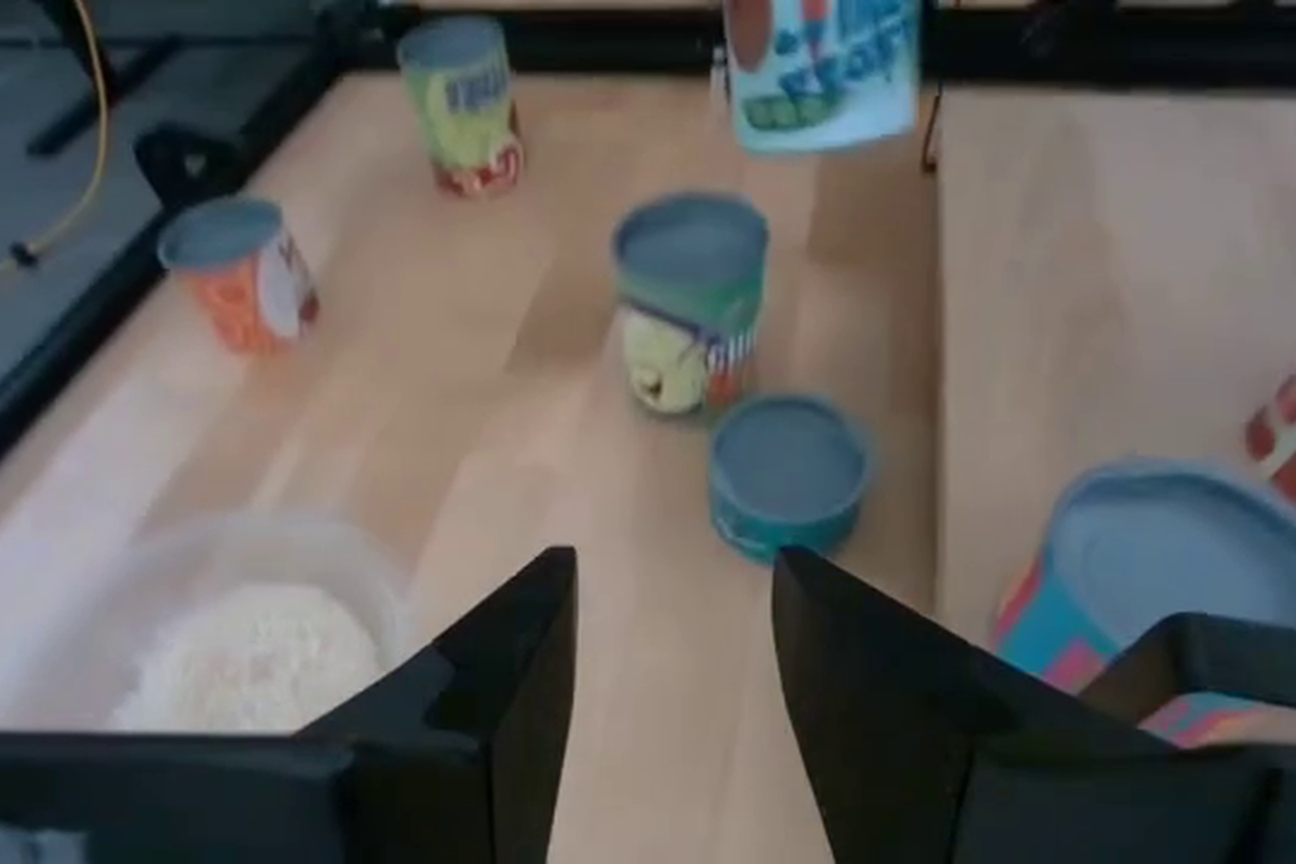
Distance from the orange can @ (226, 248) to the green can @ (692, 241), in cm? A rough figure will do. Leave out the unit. 25
